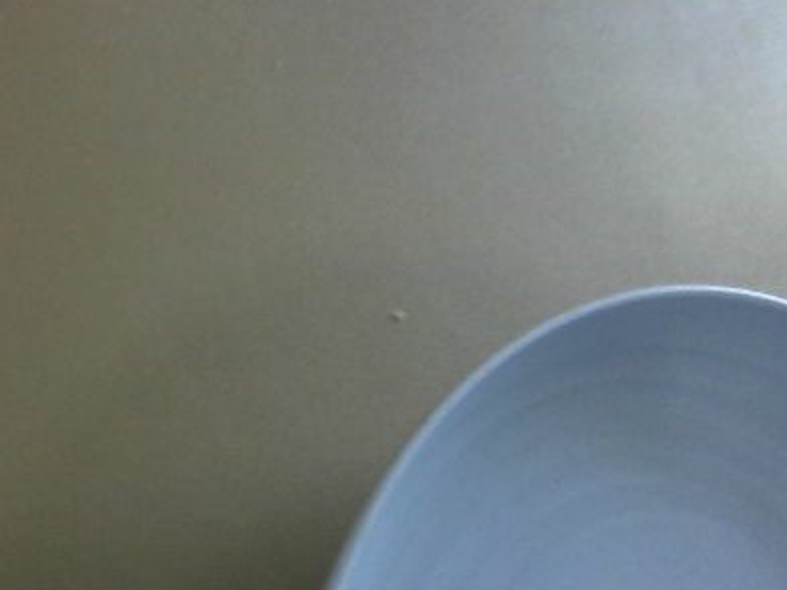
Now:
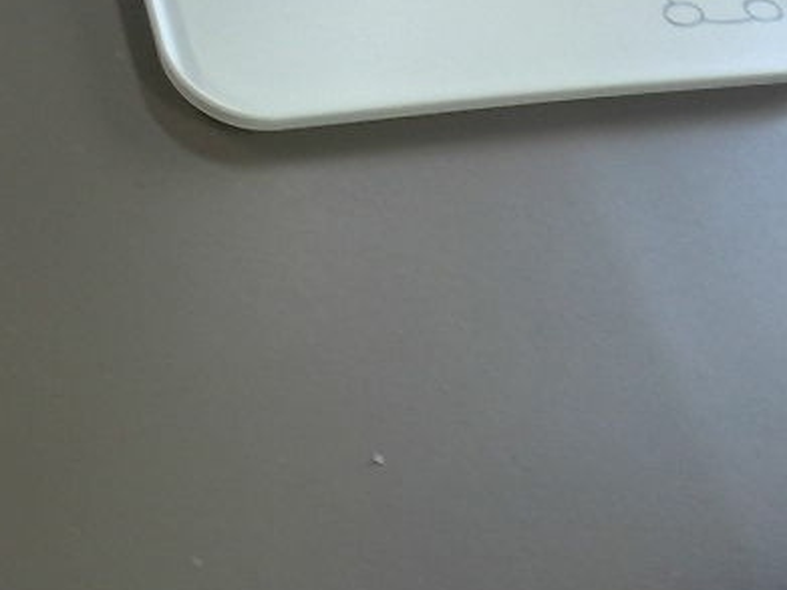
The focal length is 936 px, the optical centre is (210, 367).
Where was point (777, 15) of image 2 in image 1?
out of view
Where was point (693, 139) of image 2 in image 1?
out of view
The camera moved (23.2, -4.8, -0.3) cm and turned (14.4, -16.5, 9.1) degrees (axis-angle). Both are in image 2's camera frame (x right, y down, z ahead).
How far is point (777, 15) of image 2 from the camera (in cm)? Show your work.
Match in image 1: out of view, so can't triangulate
Depth ≈ 42.8 cm
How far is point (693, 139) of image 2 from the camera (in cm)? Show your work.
Match in image 1: out of view, so can't triangulate
Depth ≈ 39.2 cm
